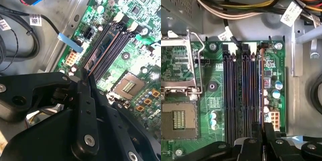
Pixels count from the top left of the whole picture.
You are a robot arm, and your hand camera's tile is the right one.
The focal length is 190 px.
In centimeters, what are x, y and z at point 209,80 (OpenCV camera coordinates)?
(-3.5, 0.0, 20.7)

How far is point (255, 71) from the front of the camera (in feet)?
0.656

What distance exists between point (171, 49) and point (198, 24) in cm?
4.1

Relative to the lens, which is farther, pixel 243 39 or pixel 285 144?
pixel 243 39

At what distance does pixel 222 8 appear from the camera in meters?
0.196

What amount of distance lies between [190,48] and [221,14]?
5.0 centimetres

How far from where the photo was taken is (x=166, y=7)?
0.383ft

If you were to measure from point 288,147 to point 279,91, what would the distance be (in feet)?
0.335

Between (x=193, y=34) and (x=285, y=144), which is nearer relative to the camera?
(x=285, y=144)

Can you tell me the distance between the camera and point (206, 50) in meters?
0.204

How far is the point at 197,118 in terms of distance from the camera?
209 mm

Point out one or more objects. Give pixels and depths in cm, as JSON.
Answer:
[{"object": "open processor socket", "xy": [179, 118], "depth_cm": 21.1}, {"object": "green motherboard", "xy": [212, 97], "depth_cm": 20.9}, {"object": "ram", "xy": [262, 87], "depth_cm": 19.7}]

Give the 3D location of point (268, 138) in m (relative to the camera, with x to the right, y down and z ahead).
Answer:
(0.018, 0.038, 0.125)

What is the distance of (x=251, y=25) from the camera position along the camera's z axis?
0.691 feet

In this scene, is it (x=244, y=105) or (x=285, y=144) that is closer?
(x=285, y=144)

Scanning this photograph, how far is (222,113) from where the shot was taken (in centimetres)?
21.1

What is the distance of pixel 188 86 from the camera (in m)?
0.203

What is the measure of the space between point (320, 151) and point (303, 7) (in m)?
0.124
